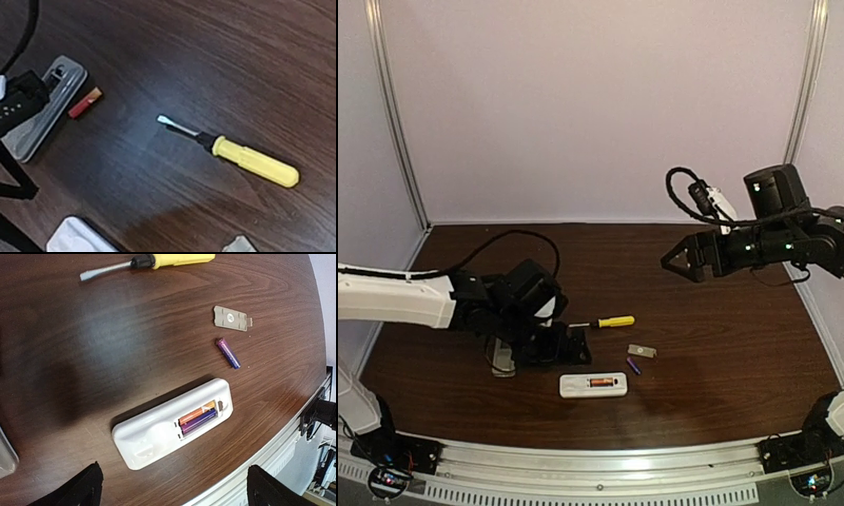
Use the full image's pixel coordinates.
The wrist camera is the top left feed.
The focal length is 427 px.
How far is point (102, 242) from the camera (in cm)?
37.9
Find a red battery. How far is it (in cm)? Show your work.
Position in the image: (84, 102)
Opposite edges: (70, 117), (100, 90)
Span in pixels = sqrt((100 - 70)^2 + (117 - 90)^2) = 40 px
True span ≈ 4.6 cm
Distance from the camera = focal length * true span / span in pixels = 427 * 4.6 / 40 = 49.1 cm
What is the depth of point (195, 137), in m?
0.41
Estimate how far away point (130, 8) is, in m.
0.52
